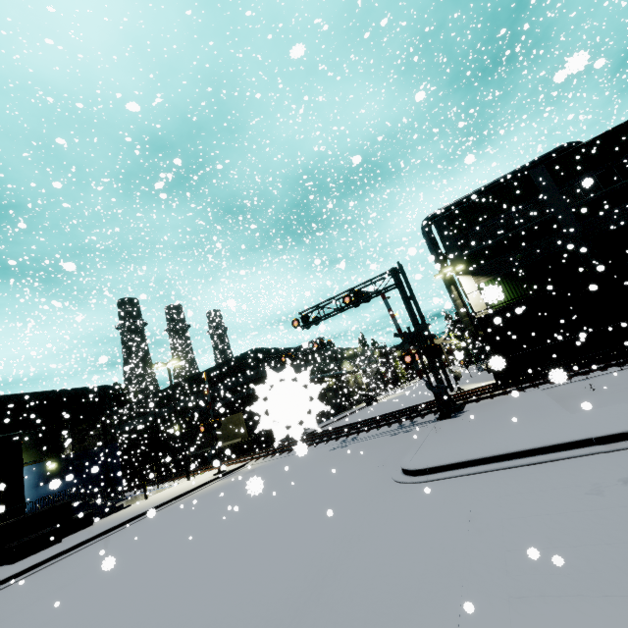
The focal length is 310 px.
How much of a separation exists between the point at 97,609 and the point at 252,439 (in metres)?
24.0

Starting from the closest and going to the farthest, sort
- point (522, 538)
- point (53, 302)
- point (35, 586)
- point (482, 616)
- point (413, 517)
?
point (482, 616) < point (522, 538) < point (413, 517) < point (53, 302) < point (35, 586)

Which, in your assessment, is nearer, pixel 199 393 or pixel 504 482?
pixel 504 482

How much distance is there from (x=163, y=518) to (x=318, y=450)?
9576mm

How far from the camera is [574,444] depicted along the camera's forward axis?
7.80 meters

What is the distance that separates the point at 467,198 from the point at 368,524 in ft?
94.9

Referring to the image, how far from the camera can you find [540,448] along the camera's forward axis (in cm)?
812

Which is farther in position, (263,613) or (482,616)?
(263,613)

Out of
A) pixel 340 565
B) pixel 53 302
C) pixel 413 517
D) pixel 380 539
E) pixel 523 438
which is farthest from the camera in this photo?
pixel 53 302

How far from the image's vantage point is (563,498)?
5.88 m

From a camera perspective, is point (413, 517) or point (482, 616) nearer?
point (482, 616)

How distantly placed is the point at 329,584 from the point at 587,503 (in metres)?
4.75

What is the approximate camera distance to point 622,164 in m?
23.0

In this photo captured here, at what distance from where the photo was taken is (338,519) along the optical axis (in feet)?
27.3

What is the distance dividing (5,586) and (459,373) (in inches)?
1148

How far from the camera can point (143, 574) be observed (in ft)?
29.1

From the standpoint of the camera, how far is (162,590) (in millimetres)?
7496

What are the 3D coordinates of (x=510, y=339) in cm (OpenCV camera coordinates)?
(1309, 166, 2089)

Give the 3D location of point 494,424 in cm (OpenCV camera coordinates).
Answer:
(687, 421, 1198)

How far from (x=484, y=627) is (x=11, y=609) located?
1358cm

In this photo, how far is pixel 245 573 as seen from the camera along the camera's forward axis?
22.9 ft

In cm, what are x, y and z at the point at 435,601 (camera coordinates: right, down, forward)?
(168, 398, 434)

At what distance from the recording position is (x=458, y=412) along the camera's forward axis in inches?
665
